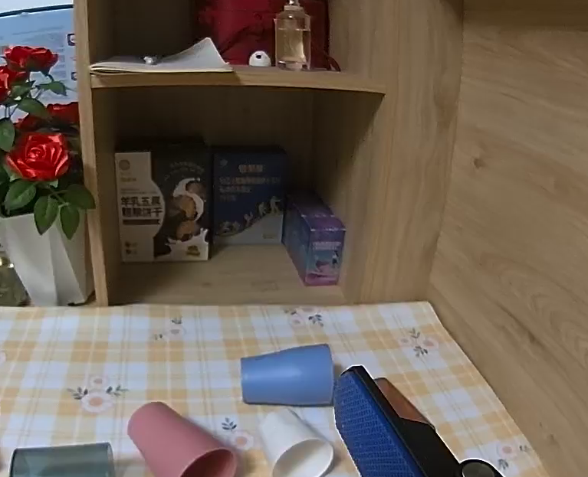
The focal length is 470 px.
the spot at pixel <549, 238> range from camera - 20 inches
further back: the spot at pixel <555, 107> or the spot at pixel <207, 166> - the spot at pixel <207, 166>
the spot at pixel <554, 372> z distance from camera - 19 inches
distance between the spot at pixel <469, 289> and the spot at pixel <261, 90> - 22 inches
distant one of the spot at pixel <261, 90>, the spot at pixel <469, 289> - the spot at pixel <261, 90>
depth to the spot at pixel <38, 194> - 23 inches
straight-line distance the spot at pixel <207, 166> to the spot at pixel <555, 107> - 24 inches
